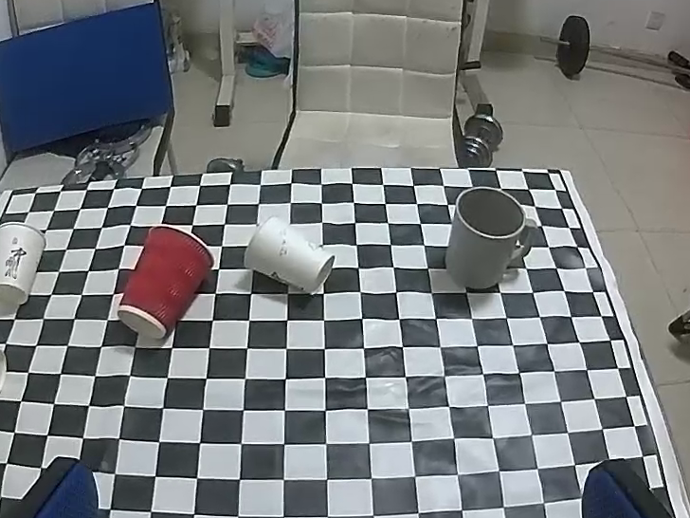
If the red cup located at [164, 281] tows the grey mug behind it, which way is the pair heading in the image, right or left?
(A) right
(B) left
(B) left
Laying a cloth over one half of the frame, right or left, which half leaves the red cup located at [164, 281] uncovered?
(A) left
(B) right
(B) right
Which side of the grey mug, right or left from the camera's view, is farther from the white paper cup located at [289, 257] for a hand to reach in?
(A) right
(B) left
(A) right
